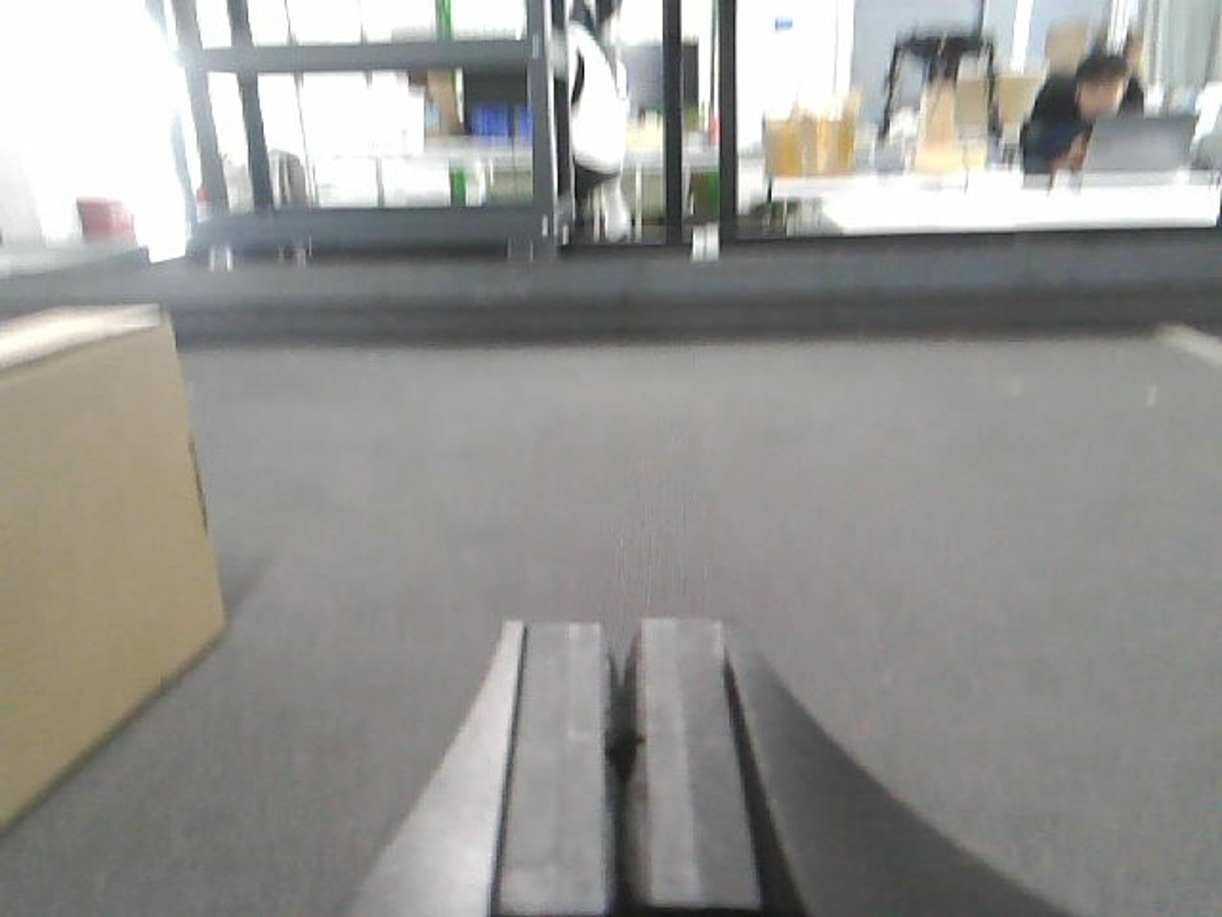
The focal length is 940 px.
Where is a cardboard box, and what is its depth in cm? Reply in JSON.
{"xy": [107, 568], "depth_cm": 38.4}
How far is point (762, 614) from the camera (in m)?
0.455
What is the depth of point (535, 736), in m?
0.089
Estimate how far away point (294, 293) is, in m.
1.001
